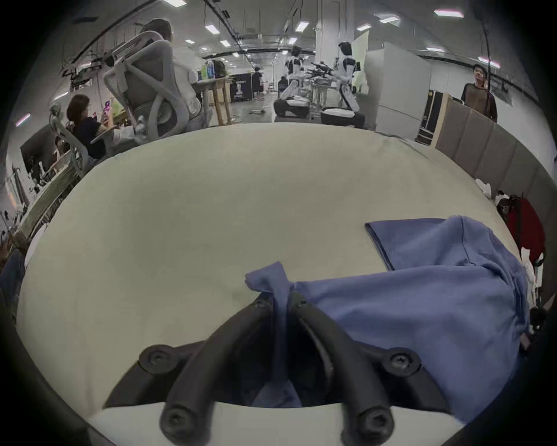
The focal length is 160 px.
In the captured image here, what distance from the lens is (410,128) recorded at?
2.043m

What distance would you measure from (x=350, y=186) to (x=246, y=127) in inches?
18.03

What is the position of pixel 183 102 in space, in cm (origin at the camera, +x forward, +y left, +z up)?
(66.8, 54.4, 69.1)

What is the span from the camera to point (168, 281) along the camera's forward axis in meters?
0.137

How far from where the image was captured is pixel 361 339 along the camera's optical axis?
0.328 feet

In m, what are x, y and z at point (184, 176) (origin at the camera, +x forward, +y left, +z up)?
(0.280, 0.185, 0.091)

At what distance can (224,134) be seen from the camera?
1.551 ft

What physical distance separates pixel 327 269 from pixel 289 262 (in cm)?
3.8

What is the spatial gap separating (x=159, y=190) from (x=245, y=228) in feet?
0.678

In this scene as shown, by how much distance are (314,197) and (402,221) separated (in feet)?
0.458

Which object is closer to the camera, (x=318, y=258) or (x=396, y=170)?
(x=318, y=258)

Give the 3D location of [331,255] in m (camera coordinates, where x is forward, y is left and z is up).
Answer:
(0.164, -0.054, -0.033)

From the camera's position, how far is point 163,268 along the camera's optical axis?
0.481ft

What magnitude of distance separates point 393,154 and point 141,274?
0.628m

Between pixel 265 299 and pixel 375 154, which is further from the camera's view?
pixel 375 154

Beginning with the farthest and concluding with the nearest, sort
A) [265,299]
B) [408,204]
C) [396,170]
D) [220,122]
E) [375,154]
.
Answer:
[220,122]
[375,154]
[396,170]
[408,204]
[265,299]

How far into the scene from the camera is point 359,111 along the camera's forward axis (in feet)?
6.896

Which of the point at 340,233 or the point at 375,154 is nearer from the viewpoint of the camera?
the point at 340,233

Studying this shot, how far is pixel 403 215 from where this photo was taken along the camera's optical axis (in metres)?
0.210

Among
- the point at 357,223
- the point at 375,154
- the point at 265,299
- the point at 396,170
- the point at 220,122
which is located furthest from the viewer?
the point at 220,122

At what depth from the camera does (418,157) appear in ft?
1.395

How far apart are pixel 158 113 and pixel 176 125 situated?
14.2 centimetres

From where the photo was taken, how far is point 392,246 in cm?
17.0
